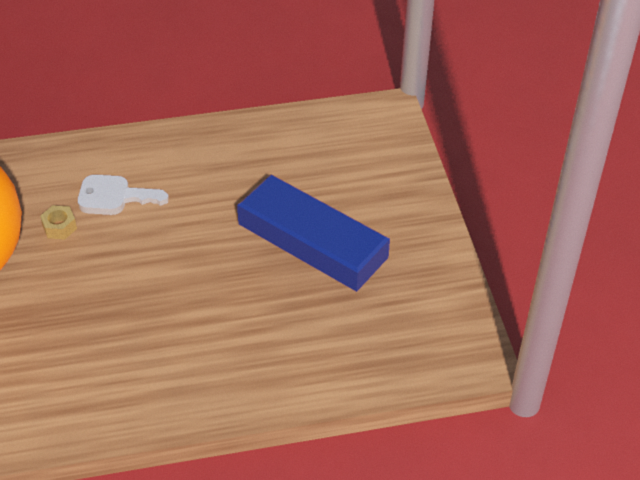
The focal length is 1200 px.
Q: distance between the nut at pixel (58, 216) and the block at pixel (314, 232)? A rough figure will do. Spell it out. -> Four inches.
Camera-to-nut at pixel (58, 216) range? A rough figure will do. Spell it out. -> Twenty inches.
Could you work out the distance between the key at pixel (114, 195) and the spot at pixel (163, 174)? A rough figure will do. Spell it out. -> One inch.
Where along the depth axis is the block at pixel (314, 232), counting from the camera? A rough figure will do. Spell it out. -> Nineteen inches.
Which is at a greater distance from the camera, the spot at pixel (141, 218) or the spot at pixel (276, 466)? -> The spot at pixel (141, 218).
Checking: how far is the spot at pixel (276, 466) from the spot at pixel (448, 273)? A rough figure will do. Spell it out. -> Four inches.
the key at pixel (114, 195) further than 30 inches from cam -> No.
